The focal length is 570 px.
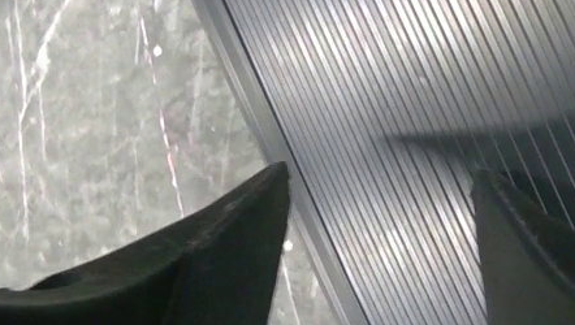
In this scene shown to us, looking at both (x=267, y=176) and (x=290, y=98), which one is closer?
(x=267, y=176)

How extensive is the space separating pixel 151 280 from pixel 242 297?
3.7cm

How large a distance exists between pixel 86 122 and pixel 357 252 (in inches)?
11.83

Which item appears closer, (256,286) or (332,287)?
(256,286)

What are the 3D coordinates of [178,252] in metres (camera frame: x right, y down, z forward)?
(-0.016, 0.014, 0.093)

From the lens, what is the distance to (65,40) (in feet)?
1.373

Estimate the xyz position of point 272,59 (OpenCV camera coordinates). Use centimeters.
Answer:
(-0.4, -3.3, 18.1)

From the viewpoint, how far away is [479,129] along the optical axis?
14.4cm

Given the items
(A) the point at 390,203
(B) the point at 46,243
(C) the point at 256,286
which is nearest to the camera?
(C) the point at 256,286

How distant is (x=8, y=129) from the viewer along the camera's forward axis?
49.7cm

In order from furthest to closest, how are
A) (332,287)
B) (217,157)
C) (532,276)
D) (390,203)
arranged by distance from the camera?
(217,157)
(332,287)
(390,203)
(532,276)

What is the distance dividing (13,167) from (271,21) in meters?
0.394

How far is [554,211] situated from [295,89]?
8.5 centimetres

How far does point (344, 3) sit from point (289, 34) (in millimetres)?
23

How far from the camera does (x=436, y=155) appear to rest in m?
0.154

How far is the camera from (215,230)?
10.2 cm

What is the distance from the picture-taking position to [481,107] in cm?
14.2

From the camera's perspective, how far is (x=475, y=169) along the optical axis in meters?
0.136

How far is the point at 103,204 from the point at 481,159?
0.350m

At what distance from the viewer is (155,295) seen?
0.256 feet

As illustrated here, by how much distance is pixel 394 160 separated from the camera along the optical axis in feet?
0.536

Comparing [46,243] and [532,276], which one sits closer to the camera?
[532,276]

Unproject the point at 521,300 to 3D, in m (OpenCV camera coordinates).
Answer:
(0.038, 0.023, 0.090)
